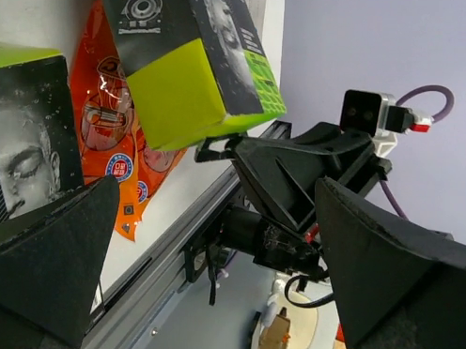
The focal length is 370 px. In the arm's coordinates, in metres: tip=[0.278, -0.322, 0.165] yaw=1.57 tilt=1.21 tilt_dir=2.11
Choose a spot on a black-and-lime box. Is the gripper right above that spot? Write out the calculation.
Black-and-lime box: pixel (5, 155)
Going straight down, the gripper lands at: (48, 144)
Offset right in the image ≈ -0.023 m
Offset up in the image ≈ 0.003 m
Image right, in the arm's axes = (cos(yaw), sin(yaw)) = (cos(1.57), sin(1.57)) = (0.001, 1.000)
Image up, in the arm's axes = (-sin(yaw), cos(yaw)) = (-1.000, 0.001)
Move = offset right × image right + offset up × image up = -0.023 × (0.001, 1.000) + 0.003 × (-1.000, 0.001) = (-0.003, -0.023) m
Goal = tip + move = (0.278, -0.322) + (-0.003, -0.023) = (0.275, -0.345) m
Distance to move = √((-0.003)² + (-0.023)²) = 0.023 m
Lined up (within 0.02 m)? 0.023 ≥ 0.02, so no
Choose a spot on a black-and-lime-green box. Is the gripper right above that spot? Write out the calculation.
Black-and-lime-green box: pixel (201, 82)
Going straight down, the gripper lands at: (48, 144)
Offset right in the image ≈ 0.044 m
Offset up in the image ≈ 0.028 m
Image right, in the arm's axes = (cos(yaw), sin(yaw)) = (cos(1.57), sin(1.57)) = (0.001, 1.000)
Image up, in the arm's axes = (-sin(yaw), cos(yaw)) = (-1.000, 0.001)
Move = offset right × image right + offset up × image up = 0.044 × (0.001, 1.000) + 0.028 × (-1.000, 0.001) = (-0.028, 0.044) m
Goal = tip + move = (0.278, -0.322) + (-0.028, 0.044) = (0.250, -0.278) m
Distance to move = √((-0.028)² + 0.044²) = 0.052 m
Lined up (within 0.02 m)? 0.052 ≥ 0.02, so no
